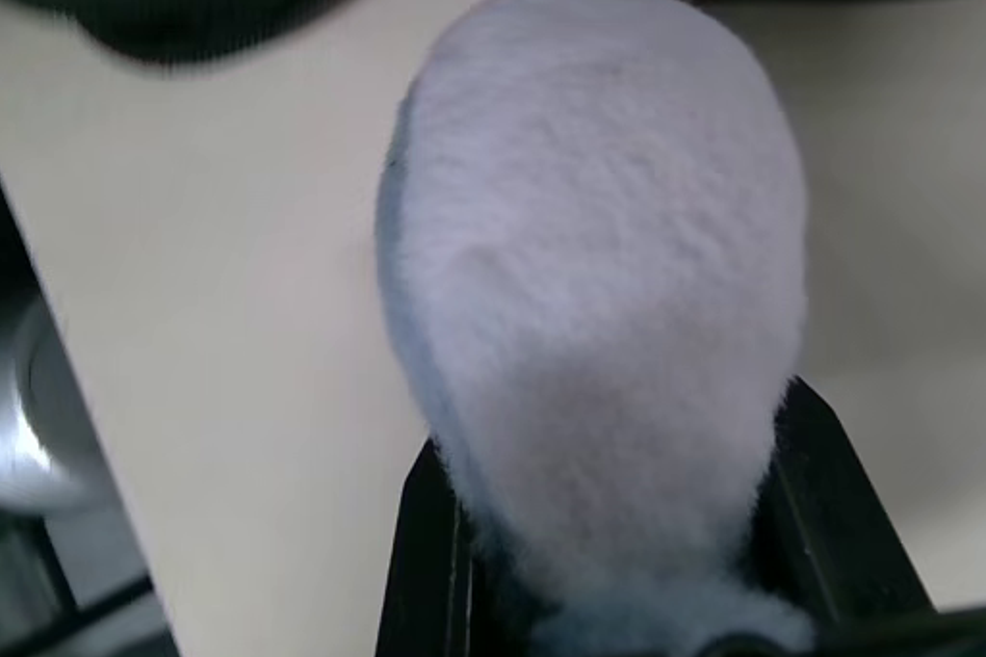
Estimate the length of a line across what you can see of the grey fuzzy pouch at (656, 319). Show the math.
True span ≈ 3.6 cm
Opposite edges: (387, 325), (803, 316)
Span in the image = sqrt((803 - 387)^2 + (325 - 316)^2) = 416 px
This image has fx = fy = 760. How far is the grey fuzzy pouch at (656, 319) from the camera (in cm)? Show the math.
Depth = focal length * true span / span in the image = 760 * 3.6 / 416 = 6.6 cm
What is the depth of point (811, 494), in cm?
6.3
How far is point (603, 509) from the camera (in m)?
0.061
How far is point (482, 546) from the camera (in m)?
0.064
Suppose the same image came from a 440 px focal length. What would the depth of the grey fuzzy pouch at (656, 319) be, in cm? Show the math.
Depth = focal length * true span / span in the image = 440 * 3.6 / 416 = 3.8 cm
